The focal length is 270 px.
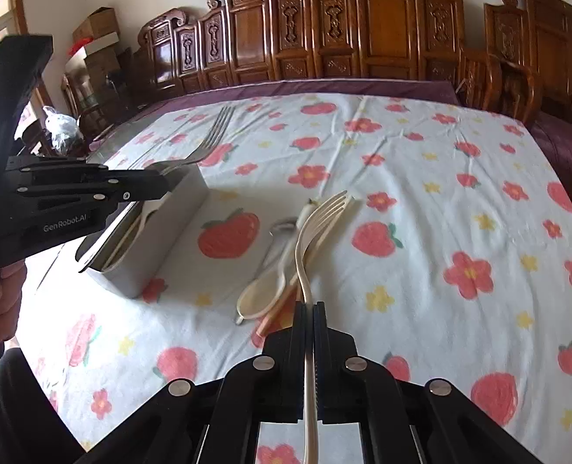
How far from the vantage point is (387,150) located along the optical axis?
1.240 ft

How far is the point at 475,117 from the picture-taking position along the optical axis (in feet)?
1.42

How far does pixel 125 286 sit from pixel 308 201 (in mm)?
241

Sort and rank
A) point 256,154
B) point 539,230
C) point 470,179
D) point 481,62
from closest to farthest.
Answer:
point 539,230 → point 470,179 → point 256,154 → point 481,62

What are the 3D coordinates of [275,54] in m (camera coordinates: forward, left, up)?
(1.138, 0.072, 0.893)

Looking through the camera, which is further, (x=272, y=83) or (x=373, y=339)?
(x=272, y=83)

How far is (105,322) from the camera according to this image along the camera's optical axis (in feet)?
0.85

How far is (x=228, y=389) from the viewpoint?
0.07 m

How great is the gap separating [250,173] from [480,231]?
32.3cm

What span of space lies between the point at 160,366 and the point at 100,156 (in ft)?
2.67

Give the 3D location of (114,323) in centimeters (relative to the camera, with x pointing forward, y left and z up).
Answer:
(25.6, 20.4, -10.4)

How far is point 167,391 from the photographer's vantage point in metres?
0.06

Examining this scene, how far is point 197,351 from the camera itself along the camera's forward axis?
0.22 metres

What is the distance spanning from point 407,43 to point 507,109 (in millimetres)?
546

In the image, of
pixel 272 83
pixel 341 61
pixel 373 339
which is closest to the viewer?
pixel 373 339

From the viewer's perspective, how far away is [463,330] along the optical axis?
179 millimetres

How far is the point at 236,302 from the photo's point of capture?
9.77 inches

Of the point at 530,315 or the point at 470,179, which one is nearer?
the point at 530,315

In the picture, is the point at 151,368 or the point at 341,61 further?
the point at 341,61

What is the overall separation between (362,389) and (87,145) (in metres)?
2.01

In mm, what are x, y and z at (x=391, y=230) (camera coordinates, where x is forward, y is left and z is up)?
(270, -111, 2)

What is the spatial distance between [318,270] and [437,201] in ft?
0.56

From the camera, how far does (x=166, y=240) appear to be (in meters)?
0.31
